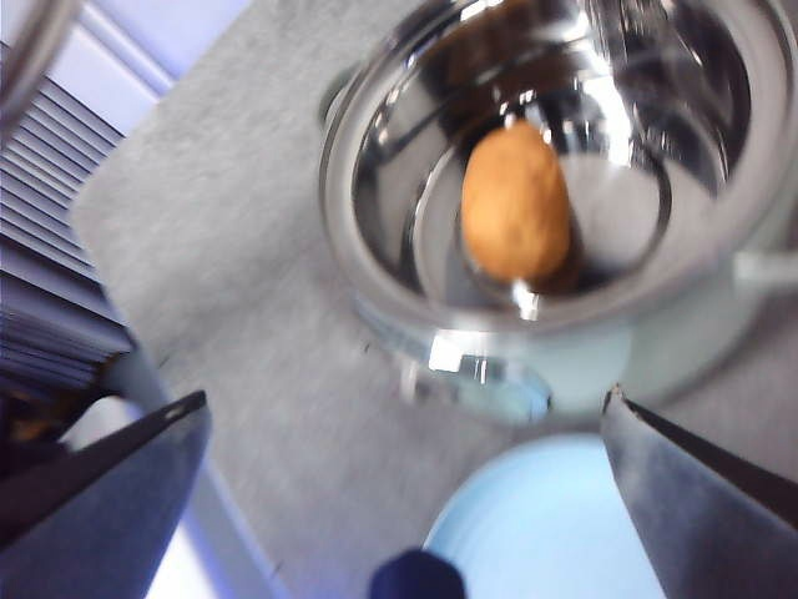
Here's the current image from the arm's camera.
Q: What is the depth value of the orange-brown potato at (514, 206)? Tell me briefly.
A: From where the picture was taken, the orange-brown potato at (514, 206) is about 30.2 cm away.
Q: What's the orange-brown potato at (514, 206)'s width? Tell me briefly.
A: A gripper closing on the orange-brown potato at (514, 206) needs an opening of about 5.7 cm.
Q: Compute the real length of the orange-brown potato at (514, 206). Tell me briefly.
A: The span of the orange-brown potato at (514, 206) along its longest direction is 8.8 cm.
